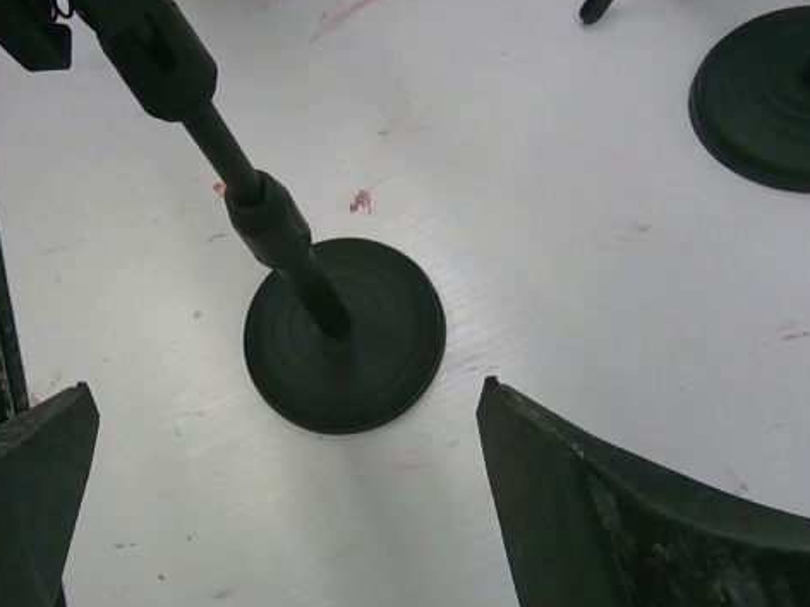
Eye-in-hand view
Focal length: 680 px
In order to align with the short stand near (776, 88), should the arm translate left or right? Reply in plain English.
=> To grasp the short stand near (776, 88), the jaws have to slide right.
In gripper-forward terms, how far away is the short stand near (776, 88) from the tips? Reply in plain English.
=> Along the tool axis, the short stand near (776, 88) sits beyond the tool tip by 227 millimetres.
